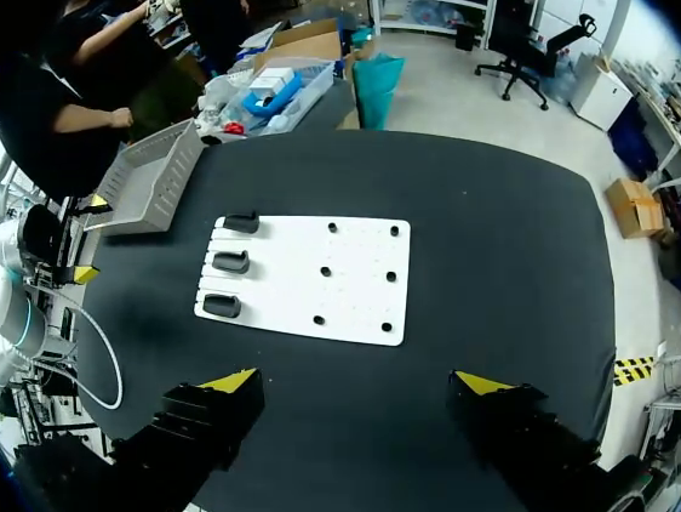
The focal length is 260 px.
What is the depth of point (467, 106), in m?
1.36
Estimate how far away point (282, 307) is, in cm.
31.4
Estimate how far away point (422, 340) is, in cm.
29.3
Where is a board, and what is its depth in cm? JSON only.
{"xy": [350, 268], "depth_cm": 31.7}
